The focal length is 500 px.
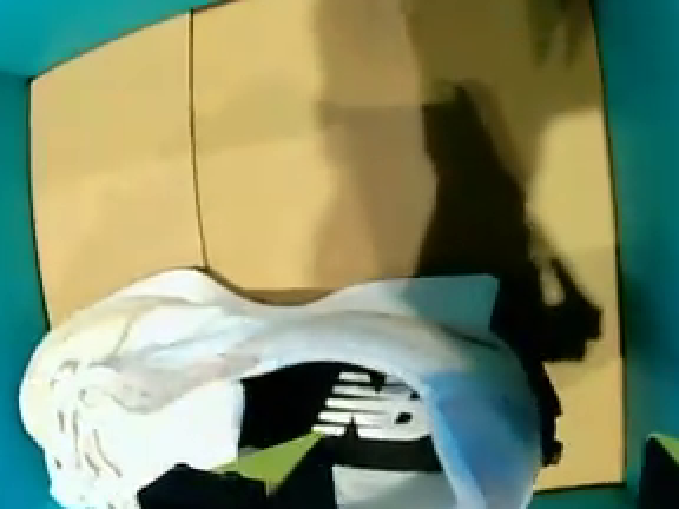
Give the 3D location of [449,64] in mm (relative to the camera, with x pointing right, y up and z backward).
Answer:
(47, 88, -216)

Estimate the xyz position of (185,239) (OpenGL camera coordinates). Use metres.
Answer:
(-0.085, 0.008, -0.262)

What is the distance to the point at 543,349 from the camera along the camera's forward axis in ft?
0.711

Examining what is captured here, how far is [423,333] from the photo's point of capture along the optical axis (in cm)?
16.2

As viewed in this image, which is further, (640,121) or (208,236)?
(208,236)

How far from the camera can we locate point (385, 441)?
19.5 cm

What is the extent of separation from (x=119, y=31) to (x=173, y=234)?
0.125 meters

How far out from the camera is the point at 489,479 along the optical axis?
116mm

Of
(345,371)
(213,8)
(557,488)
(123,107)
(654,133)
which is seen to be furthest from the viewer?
(123,107)

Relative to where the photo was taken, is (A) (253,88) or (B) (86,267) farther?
(B) (86,267)

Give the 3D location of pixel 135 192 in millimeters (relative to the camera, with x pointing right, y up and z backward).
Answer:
(-119, 34, -269)

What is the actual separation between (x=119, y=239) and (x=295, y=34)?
151 mm

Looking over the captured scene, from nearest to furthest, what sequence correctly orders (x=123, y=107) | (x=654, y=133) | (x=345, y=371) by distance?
(x=654, y=133) → (x=345, y=371) → (x=123, y=107)

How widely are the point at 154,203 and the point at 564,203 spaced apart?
0.214m

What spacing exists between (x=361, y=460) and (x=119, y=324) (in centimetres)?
12.7

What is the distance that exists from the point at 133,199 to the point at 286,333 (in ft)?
0.522

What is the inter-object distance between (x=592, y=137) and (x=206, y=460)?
0.203 metres

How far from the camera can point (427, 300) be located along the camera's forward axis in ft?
0.683

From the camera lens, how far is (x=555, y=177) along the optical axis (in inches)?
8.18

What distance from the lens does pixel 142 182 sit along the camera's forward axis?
0.876 ft

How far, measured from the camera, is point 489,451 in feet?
0.405

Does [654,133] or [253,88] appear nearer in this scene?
[654,133]

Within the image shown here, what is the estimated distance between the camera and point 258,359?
15.7 cm
